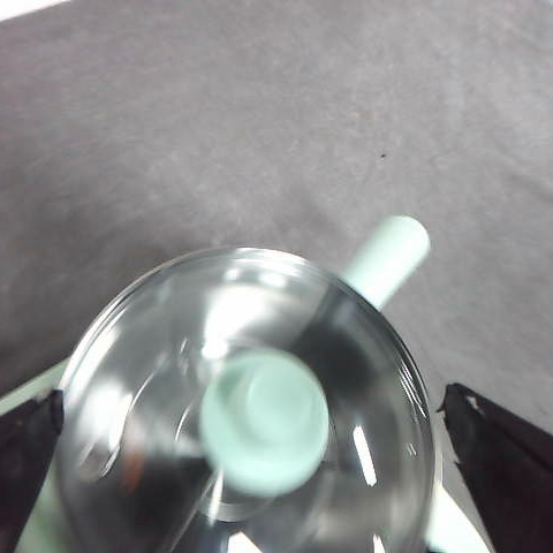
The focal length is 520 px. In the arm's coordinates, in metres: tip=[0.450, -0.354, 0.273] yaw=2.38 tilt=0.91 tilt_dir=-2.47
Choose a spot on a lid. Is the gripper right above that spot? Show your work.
Lid: at (247, 403)
Spot straight below the gripper: (223, 467)
Offset right in the image ~ 0.005 m
Offset up in the image ~ 0.018 m
Image right, in the arm's axes = (cos(yaw), sin(yaw)) = (cos(2.38), sin(2.38)) = (-0.724, 0.690)
Image up, in the arm's axes = (-sin(yaw), cos(yaw)) = (-0.690, -0.724)
Move = offset right * image right + offset up * image up = 0.005 * (-0.724, 0.690) + 0.018 * (-0.690, -0.724) = (-0.016, -0.010) m
Goal = tip + move = (0.450, -0.354) + (-0.016, -0.010) = (0.434, -0.364) m
Length of the move = sqrt((-0.016)**2 + (-0.010)**2) = 0.019 m
Lined up (within 0.02 m)? 0.019 < 0.02, so yes
